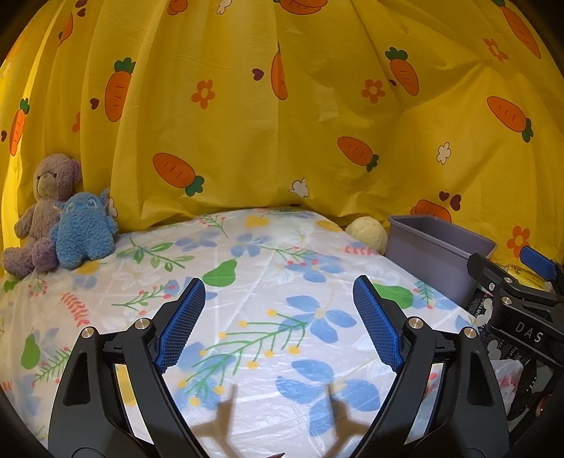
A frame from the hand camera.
[request] What's the camera's distance to pixel <369, 146>?
[reply] 63.6 centimeters
[request] How do pixel <415, 66> and pixel <380, 343> compare, which is closer to the camera?
[reply] Pixel <380, 343>
[request] Please tell me the depth of the floral cover seen at <268, 268> as seen from the camera.
[reply] 38.0 centimeters
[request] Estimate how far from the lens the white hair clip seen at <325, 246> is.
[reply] Not in view
